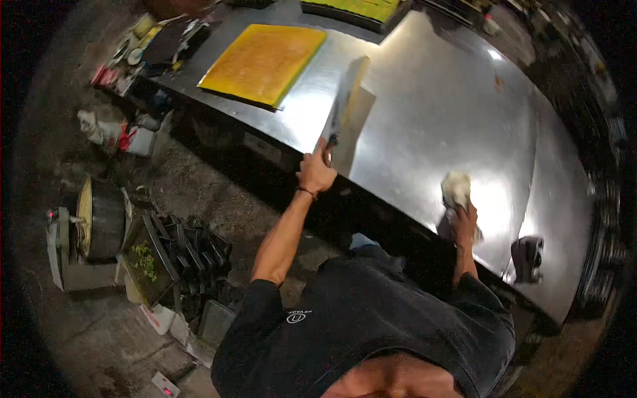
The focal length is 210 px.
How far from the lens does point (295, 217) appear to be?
0.429 m

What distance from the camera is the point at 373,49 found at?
2.105 feet

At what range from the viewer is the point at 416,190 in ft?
1.914

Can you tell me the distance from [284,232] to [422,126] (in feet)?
1.806

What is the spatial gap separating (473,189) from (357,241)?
0.467 metres

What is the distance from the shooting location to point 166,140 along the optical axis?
1.518 m

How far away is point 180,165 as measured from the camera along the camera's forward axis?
4.834 feet

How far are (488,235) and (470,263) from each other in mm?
182

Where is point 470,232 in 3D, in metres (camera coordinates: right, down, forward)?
(0.447, 0.105, 0.493)

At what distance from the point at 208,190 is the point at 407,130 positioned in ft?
4.659

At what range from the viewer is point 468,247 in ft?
1.540

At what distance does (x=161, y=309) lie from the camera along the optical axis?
3.455ft

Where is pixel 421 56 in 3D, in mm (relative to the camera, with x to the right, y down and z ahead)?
(421, -604, 636)

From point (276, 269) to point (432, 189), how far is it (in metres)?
0.505

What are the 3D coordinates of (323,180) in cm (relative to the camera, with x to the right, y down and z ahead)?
(0.1, -4.1, 46.4)

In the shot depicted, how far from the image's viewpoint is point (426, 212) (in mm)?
573

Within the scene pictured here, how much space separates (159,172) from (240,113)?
4.968ft

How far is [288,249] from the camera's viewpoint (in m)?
0.409
